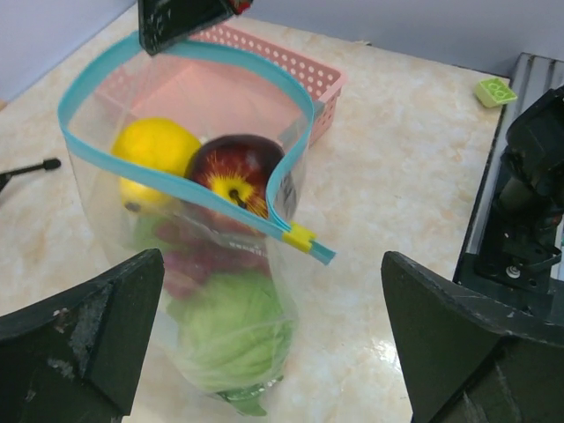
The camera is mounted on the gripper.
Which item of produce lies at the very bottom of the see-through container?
A light green leafy-looking vegetable lies at the bottom.

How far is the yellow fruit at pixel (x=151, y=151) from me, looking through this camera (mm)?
Somewhere near 247mm.

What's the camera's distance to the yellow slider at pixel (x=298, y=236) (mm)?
I'd say 174mm.

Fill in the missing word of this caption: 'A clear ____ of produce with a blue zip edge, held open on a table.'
Bag

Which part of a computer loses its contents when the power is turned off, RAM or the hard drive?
RAM

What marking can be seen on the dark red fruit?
It has a yellow, star-like patch on its dark red skin.

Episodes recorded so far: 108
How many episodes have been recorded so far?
108 episodes have been recorded so far.

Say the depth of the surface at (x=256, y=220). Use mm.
Close to 177mm.

